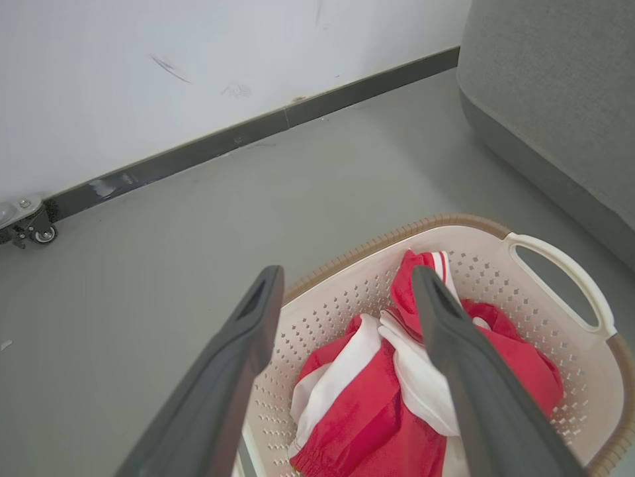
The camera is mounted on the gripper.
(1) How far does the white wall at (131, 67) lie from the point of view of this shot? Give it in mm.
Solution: 532 millimeters
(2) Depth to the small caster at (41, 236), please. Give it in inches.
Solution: 23.5 inches
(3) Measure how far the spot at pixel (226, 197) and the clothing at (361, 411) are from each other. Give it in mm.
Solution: 460 millimeters
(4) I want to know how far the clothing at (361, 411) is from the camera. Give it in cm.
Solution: 29.2 centimeters
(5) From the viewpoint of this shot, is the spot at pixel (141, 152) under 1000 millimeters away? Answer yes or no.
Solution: yes
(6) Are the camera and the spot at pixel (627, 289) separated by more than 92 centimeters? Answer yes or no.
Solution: no
